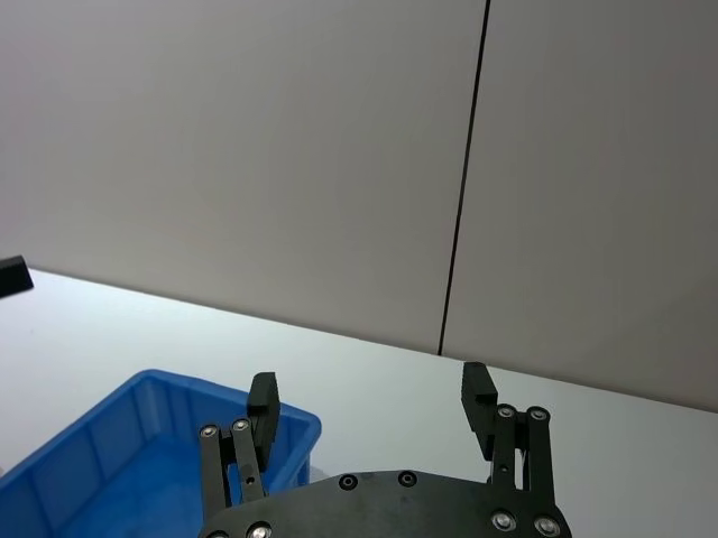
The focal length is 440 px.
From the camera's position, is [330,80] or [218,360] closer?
[330,80]

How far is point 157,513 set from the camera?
0.343m

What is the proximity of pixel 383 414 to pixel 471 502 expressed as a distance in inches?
14.88

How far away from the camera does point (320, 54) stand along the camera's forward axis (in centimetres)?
48.2

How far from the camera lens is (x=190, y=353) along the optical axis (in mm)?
545

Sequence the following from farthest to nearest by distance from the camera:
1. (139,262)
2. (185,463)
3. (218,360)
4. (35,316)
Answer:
(139,262) > (35,316) > (218,360) > (185,463)

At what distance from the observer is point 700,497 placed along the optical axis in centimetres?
38.1

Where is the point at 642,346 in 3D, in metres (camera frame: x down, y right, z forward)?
(0.086, 0.318, 0.487)

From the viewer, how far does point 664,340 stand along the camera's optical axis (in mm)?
476

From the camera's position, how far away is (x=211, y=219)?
607mm

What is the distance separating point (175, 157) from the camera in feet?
1.930

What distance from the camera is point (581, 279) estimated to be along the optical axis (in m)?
0.482

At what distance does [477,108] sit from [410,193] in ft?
0.376

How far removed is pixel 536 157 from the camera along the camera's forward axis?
0.451 m

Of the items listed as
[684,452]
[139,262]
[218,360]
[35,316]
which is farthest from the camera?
[139,262]

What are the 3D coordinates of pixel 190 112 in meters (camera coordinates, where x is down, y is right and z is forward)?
(-0.200, -0.211, 0.558)

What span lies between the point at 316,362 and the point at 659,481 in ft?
1.181

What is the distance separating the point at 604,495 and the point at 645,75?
1.231ft

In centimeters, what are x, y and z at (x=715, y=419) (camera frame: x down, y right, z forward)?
(16.2, 38.7, 47.3)

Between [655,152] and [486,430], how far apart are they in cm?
40.1

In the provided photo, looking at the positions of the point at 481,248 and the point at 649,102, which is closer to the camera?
the point at 649,102

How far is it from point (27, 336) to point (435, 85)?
1.911 feet

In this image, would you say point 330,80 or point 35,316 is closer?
point 330,80
